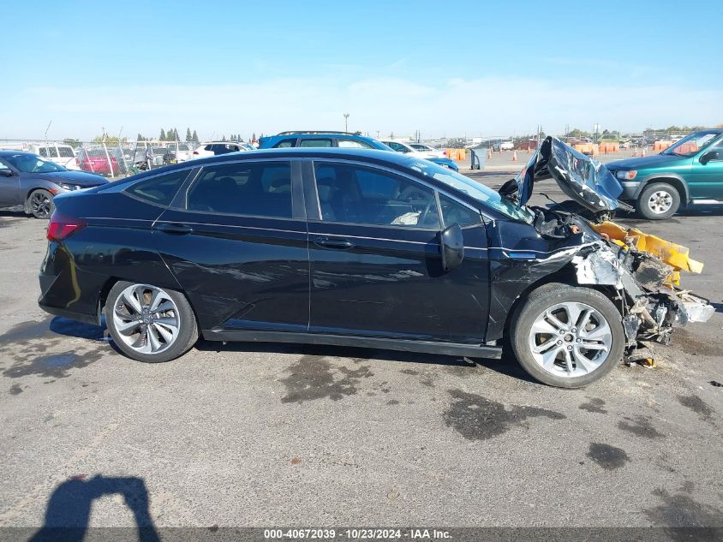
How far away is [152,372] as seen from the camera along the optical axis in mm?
4189

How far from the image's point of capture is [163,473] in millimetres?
2936

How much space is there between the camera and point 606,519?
258 cm

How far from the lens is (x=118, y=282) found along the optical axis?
14.1 feet

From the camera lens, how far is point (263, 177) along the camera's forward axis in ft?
13.6

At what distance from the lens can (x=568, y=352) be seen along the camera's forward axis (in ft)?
12.6

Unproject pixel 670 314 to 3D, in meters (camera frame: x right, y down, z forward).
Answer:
(2.32, 0.33, 4.05)

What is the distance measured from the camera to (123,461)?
3.05 meters

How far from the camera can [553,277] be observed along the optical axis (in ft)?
12.6

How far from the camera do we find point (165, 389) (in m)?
3.90

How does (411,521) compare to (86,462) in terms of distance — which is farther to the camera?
(86,462)

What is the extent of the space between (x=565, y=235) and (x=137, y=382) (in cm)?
330

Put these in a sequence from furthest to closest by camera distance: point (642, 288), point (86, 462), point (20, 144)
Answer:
point (20, 144)
point (642, 288)
point (86, 462)

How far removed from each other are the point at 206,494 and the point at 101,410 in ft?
4.19

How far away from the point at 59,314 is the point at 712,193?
11.4m

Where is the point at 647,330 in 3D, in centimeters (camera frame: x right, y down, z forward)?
(216, 45, 408)

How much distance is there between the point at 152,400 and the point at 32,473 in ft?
2.93

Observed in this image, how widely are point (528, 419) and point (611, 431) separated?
489mm

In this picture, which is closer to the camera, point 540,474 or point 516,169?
point 540,474

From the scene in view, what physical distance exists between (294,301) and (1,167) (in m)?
11.3

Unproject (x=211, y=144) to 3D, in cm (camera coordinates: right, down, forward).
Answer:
(-757, -639, 2721)

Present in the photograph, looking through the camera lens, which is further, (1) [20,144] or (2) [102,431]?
(1) [20,144]

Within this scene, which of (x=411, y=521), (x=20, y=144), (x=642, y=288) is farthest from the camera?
(x=20, y=144)
